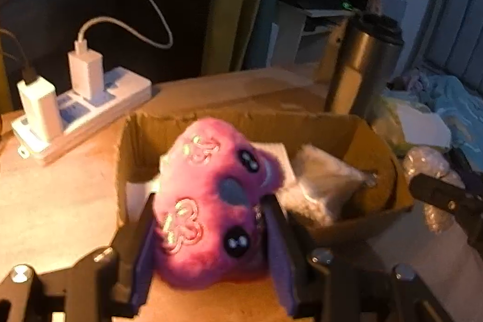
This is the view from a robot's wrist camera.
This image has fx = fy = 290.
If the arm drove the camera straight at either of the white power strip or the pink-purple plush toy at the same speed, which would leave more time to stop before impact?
the white power strip
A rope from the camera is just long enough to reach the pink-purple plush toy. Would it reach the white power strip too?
no
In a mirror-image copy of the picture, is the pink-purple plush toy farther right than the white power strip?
no
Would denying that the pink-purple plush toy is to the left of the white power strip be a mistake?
no
